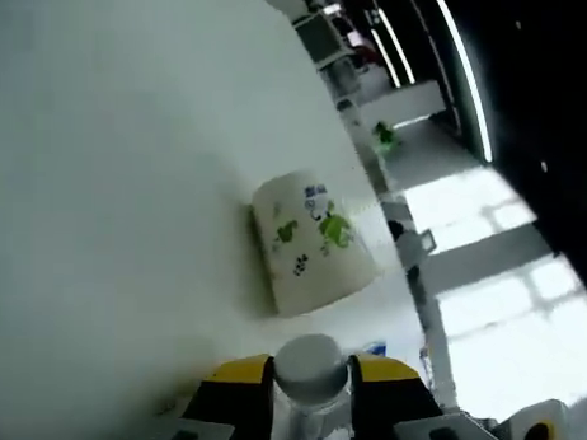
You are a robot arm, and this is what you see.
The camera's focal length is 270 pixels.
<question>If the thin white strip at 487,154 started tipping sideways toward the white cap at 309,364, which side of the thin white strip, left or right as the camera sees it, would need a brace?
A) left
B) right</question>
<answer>A) left</answer>
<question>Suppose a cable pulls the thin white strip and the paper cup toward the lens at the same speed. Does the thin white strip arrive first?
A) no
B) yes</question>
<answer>A) no</answer>
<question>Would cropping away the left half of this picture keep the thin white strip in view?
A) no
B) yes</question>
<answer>B) yes</answer>
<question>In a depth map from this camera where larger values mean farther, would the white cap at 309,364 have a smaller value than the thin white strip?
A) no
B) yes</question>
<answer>B) yes</answer>
